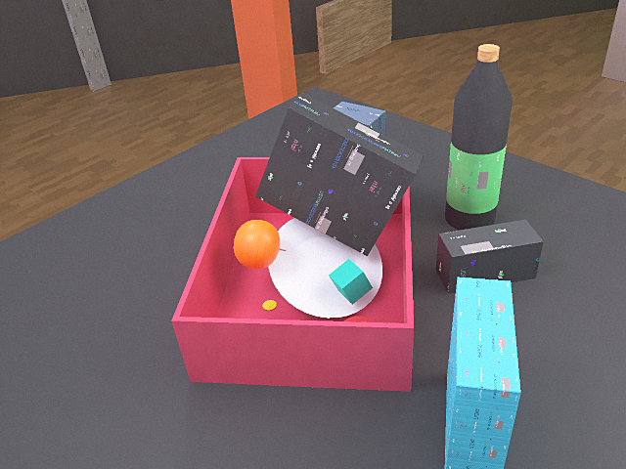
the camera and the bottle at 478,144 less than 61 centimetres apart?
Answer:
no
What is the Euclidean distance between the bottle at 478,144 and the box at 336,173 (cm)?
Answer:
24.4 centimetres
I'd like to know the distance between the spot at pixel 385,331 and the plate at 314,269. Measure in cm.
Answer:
23.1 centimetres
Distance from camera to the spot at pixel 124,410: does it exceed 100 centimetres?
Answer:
no
